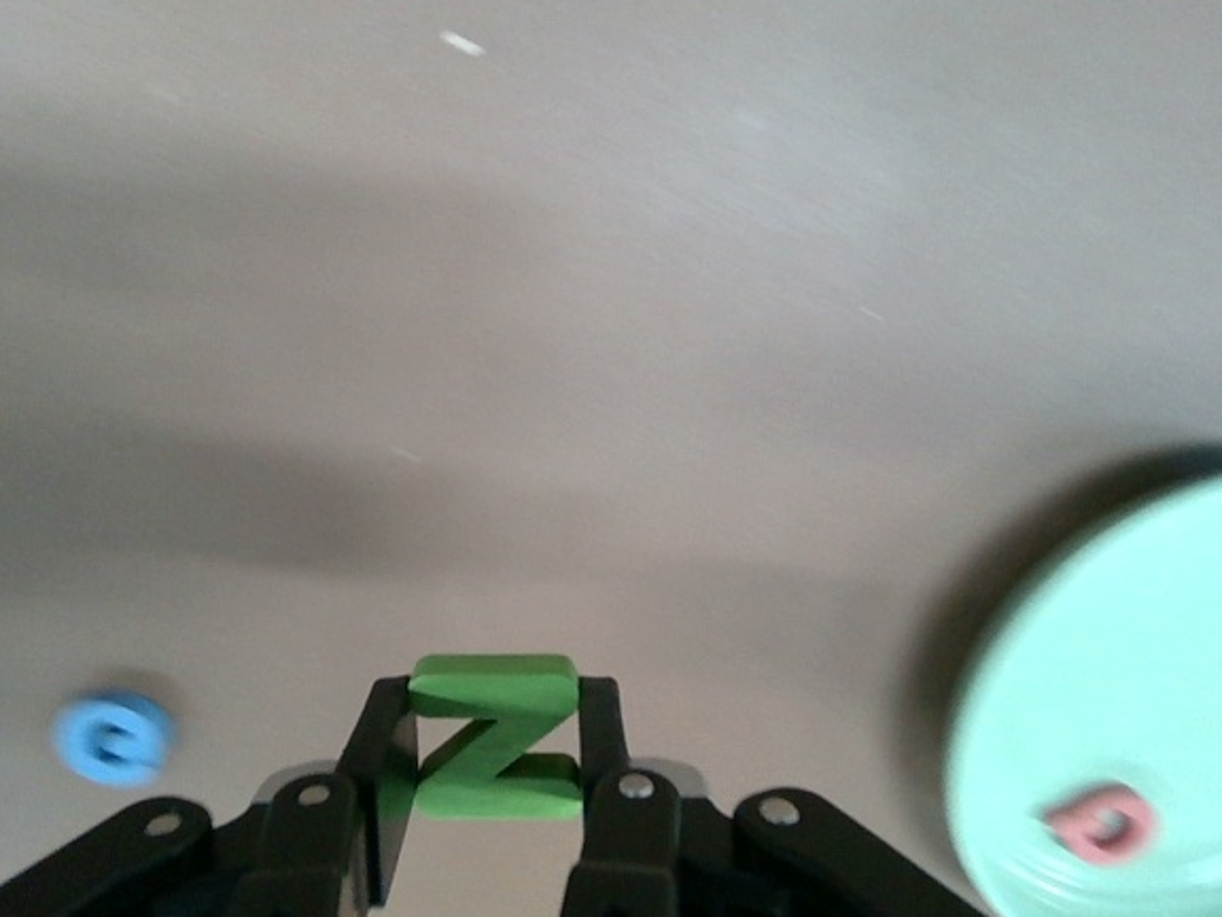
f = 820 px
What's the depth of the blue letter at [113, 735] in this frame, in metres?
Around 0.267m.
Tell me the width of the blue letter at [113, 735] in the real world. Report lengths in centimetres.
Approximately 3.7cm.
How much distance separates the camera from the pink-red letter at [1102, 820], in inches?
It's 11.9in away.
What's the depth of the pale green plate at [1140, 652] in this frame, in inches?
About 11.3in.
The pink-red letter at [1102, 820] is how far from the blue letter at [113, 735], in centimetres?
Looks like 35.3cm.
